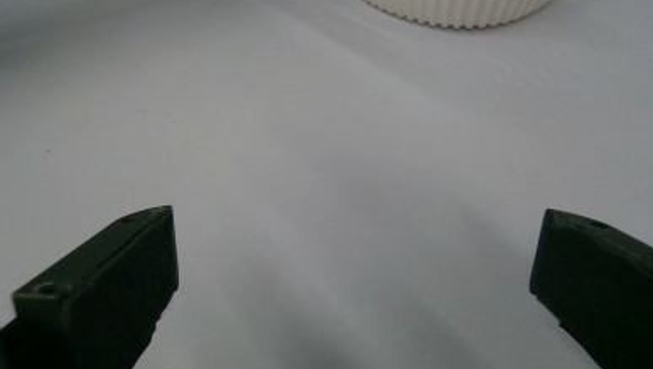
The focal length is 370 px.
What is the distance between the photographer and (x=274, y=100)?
0.656 ft

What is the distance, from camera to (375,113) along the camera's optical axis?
0.614 feet

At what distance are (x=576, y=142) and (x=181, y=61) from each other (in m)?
0.221

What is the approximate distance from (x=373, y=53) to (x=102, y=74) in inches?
6.72

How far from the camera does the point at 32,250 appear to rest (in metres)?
0.154

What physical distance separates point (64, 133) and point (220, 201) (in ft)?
0.360

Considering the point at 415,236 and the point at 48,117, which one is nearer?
the point at 415,236

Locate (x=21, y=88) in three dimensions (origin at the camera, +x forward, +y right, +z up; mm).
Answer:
(227, -194, 61)

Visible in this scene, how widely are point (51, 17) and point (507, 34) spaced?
0.329 meters

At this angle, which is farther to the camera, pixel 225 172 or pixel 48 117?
pixel 48 117

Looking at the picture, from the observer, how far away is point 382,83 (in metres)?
0.201

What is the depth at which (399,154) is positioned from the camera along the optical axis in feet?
0.557

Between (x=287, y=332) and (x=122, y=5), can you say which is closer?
(x=287, y=332)

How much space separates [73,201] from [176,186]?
0.164 feet

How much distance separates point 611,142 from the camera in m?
0.165

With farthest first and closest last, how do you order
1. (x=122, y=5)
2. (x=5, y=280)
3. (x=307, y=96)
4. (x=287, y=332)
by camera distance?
(x=122, y=5), (x=307, y=96), (x=5, y=280), (x=287, y=332)

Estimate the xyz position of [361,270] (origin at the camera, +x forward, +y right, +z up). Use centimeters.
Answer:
(13.8, 1.3, -3.2)

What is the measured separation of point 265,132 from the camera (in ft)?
0.610

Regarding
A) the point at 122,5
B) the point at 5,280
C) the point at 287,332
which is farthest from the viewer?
the point at 122,5

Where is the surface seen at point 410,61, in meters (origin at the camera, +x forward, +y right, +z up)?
(0.210, 0.048, 0.070)

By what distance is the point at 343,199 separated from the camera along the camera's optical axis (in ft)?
0.517

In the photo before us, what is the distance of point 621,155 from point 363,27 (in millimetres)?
154

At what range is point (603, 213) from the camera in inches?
5.67
